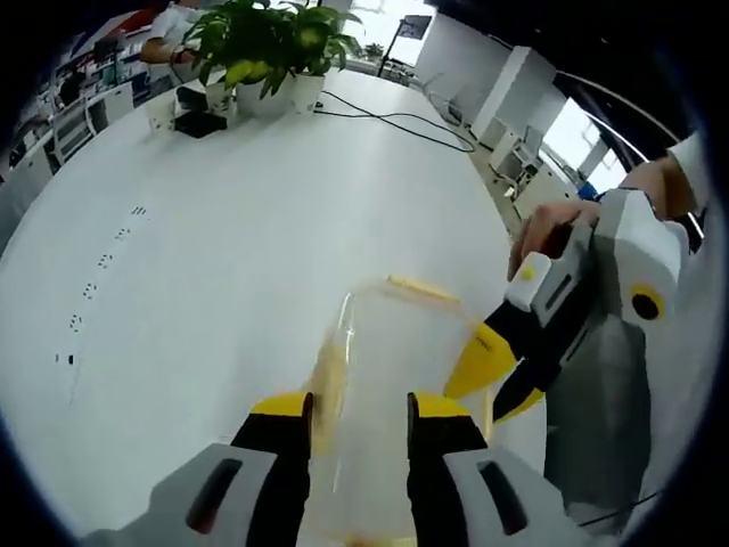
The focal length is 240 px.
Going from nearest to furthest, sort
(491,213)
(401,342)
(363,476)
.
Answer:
(363,476) < (401,342) < (491,213)

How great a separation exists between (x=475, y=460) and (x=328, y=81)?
1.134 metres

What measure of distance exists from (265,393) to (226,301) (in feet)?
0.294

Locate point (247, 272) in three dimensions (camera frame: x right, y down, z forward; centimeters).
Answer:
(-11.0, -0.9, 21.5)

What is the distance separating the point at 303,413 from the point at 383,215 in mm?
275

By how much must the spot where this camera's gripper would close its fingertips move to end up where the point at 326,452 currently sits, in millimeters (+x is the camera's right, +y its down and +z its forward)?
(-25, 82, 28)

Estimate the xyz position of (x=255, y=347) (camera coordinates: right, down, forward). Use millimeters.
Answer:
(-88, 54, 182)

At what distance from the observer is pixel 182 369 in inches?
5.89

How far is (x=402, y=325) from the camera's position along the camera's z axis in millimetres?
234

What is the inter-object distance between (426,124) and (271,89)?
1.745 ft

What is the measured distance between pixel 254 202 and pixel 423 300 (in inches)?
9.14

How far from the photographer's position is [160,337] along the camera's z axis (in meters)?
0.154

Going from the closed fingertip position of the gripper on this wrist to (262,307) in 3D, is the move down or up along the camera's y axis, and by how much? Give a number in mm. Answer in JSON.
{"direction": "up", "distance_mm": 28}

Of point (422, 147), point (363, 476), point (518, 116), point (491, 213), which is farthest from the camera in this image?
point (518, 116)

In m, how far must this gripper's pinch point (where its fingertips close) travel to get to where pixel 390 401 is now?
0.088

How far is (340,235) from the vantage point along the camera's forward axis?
0.274m

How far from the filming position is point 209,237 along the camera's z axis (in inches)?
8.75

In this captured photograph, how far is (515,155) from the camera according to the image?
2404 mm

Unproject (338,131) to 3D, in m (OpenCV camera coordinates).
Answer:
(-0.048, -0.318, 0.438)

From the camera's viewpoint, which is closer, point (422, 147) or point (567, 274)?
point (567, 274)

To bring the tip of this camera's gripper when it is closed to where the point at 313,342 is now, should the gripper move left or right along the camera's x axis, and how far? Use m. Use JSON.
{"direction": "left", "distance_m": 0.038}

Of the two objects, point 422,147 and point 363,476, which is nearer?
point 363,476

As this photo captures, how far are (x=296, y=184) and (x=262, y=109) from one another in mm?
284

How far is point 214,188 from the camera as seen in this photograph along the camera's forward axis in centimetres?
26.1

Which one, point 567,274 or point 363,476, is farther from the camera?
point 363,476

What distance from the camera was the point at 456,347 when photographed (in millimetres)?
238

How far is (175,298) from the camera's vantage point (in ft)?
0.584
